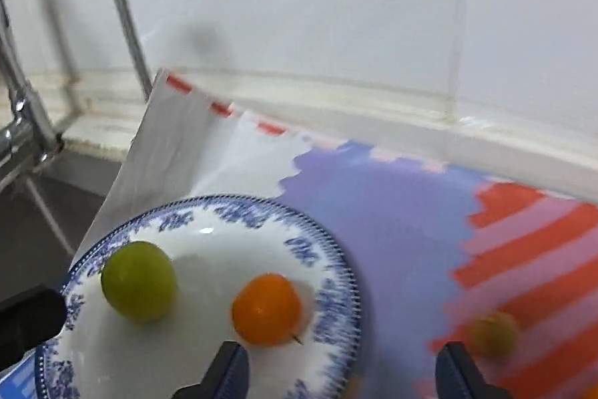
In this photo, which edge of the small orange at (267,308) faces toward the curved faucet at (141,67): right or left?
left
If a vertical line swept across the image from right to left, which would it hit last: the small orange at (267,308) or the big yellow-green fruit at (137,278)?
the big yellow-green fruit
Is the curved faucet neither right of the centre nor in the exact middle of the photo?
yes
